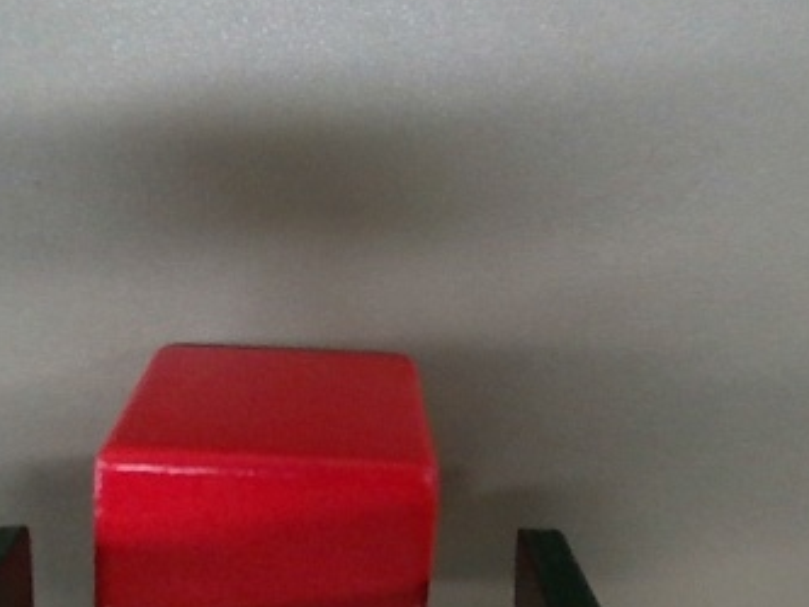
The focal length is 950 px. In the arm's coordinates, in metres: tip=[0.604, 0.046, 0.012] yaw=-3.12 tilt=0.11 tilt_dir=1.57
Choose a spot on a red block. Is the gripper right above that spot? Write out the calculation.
Red block: at (258, 586)
Where the gripper would land: (274, 560)
Offset right in the image ≈ 0.000 m
Offset up in the image ≈ 0.013 m, ignoring height (the point only appears below the landing spot because of the viewpoint)
Image right, in the arm's axes = (cos(yaw), sin(yaw)) = (cos(-3.12), sin(-3.12)) = (-1.000, -0.022)
Image up, in the arm's axes = (-sin(yaw), cos(yaw)) = (0.022, -1.000)
Move = offset right × image right + offset up × image up = 0.000 × (-1.000, -0.022) + 0.013 × (0.022, -1.000) = (0.000, -0.013) m
Goal = tip + move = (0.604, 0.046) + (0.000, -0.013) = (0.604, 0.033) m
Length of the move = √(0.000² + (-0.013)²) = 0.013 m
Lined up (within 0.02 m)? 0.013 < 0.02, so yes
